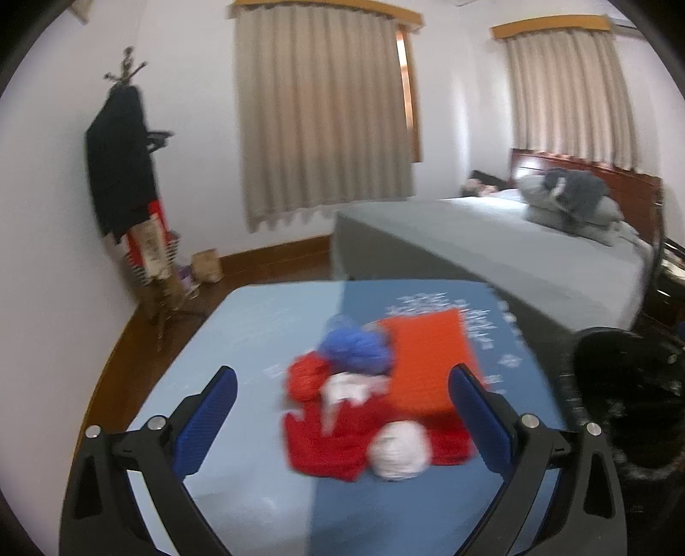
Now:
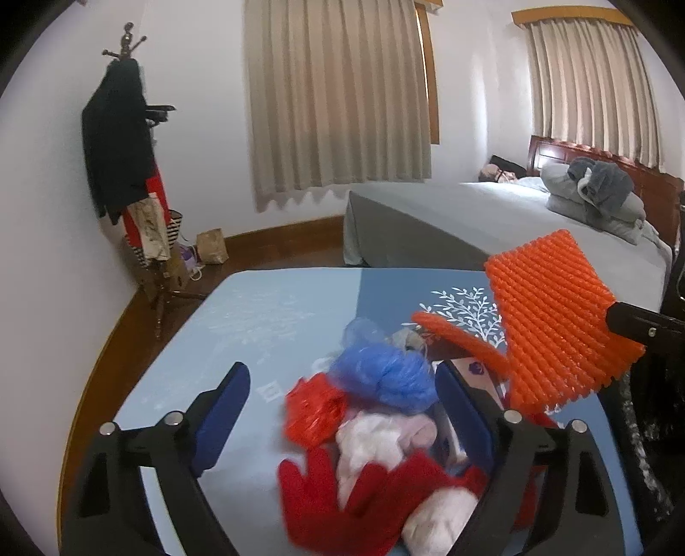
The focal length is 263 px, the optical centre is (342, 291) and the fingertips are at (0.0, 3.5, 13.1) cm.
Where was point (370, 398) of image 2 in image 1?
[343, 362]
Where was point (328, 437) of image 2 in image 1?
[316, 390]
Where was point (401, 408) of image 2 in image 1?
[365, 368]
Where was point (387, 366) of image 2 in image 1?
[355, 339]
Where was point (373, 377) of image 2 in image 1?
[345, 347]
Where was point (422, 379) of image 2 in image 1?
[378, 346]
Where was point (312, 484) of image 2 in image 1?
[306, 424]
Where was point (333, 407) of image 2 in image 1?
[320, 371]
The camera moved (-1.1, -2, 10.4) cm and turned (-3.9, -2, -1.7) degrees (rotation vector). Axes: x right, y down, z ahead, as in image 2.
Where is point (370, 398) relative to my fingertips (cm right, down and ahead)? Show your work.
In image 1: (343, 362)
Lens distortion: small
With the camera's turn undone = (343, 362) rotated by (3.9, 2, 1.7) degrees = (350, 343)
Shift in y = 343 - 398 = -55 px
Pixels from centre = 343 - 291 = 52 px
Depth = (focal length × move down - pixels from centre × move ahead) / shift = (263 × (-2) - 52 × 10.4) / (-55) = (-526 - 540.8) / (-55) = -1066.8 / (-55) = 19.4 cm
Right of the camera ≈ 2.2 cm
Down from the camera ≈ 8.4 cm
Offset = (right, down, depth) - fingertips = (2.2, 8.4, 19.4) - (0.0, 3.5, 13.1) = (2.2, 4.9, 6.3) cm
If I closed now, would that point be between the fingertips? no
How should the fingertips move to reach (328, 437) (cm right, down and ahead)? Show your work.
In image 1: (316, 390)
Lens distortion: too large to triangulate
Estimated depth ≈ 19.0 cm
Right of the camera ≈ -1.1 cm
Down from the camera ≈ 11.8 cm
Offset = (right, down, depth) - fingertips = (-1.1, 11.8, 19.0) - (0.0, 3.5, 13.1) = (-1.1, 8.3, 5.9) cm
If I closed now, would that point be between the fingertips? no
